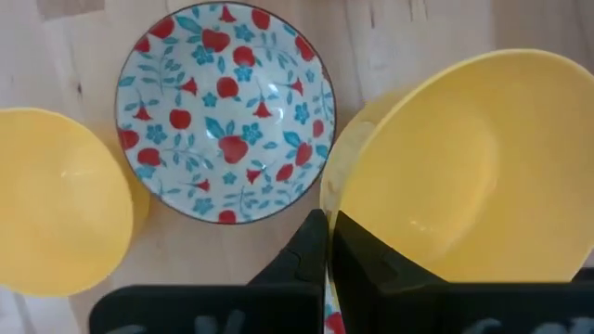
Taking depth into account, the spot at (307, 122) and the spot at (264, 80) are 4 centimeters apart.
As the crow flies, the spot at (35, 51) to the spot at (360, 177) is 25 centimeters.
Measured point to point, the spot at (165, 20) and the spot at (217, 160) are 9 centimeters apart.
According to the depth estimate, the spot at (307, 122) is 19 centimeters from the camera.
